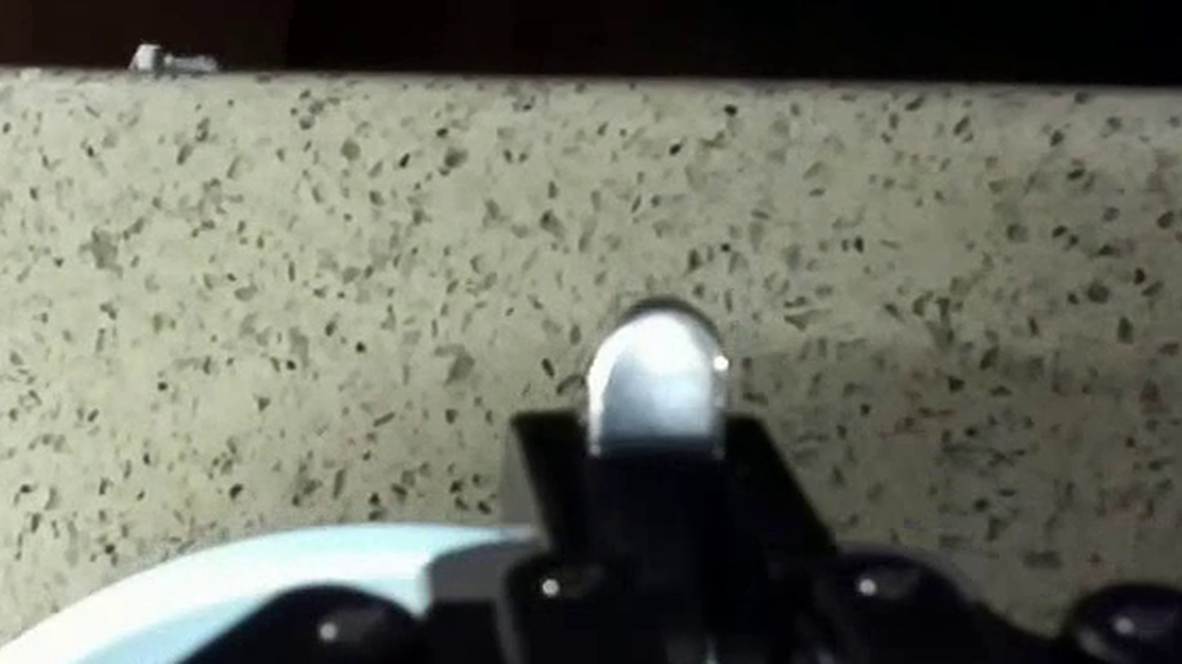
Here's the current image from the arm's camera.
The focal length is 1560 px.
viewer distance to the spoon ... 16 cm
